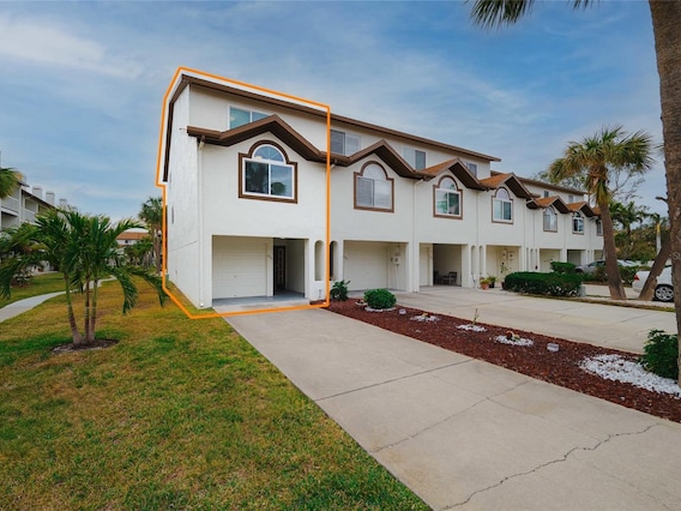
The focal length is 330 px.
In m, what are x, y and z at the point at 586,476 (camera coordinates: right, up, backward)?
(2.23, -2.00, -3.06)

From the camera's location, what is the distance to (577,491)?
286 cm

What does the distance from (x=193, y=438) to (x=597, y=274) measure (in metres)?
28.4

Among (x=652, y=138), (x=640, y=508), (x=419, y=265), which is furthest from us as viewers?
(x=419, y=265)

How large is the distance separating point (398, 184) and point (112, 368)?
14.3m

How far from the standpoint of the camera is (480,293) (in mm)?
17366

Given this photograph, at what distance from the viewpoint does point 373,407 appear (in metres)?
4.49

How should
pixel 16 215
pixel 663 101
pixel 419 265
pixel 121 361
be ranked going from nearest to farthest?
pixel 663 101 → pixel 121 361 → pixel 419 265 → pixel 16 215

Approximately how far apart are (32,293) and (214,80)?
1558 cm

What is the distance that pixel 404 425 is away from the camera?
401 centimetres

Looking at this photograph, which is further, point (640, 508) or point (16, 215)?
point (16, 215)

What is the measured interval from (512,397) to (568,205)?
28.0m

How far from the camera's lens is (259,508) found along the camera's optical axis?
2.66 m

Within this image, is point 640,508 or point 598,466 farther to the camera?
point 598,466

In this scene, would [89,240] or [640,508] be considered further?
[89,240]

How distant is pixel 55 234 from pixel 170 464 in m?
6.02

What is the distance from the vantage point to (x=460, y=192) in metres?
19.5

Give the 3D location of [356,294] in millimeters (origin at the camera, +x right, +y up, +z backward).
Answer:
(787, -1902, -16277)

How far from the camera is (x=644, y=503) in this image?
2.72m

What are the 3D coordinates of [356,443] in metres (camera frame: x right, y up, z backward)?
(0.17, -2.04, -3.62)

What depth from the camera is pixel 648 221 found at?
123ft

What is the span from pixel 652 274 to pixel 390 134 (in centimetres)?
1347

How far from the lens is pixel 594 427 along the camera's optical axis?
397cm
